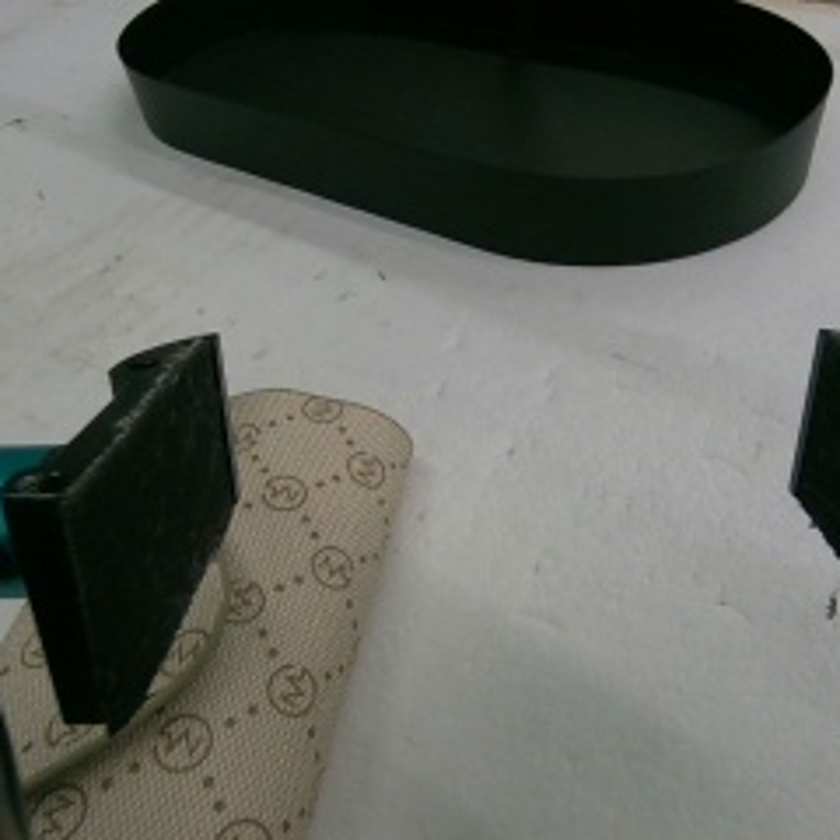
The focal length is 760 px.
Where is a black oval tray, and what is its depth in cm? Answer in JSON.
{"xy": [582, 131], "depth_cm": 29.4}
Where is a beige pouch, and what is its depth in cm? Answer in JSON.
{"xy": [204, 771], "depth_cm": 11.1}
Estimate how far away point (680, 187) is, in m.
0.21
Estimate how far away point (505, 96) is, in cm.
32.0
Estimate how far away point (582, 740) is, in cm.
13.4
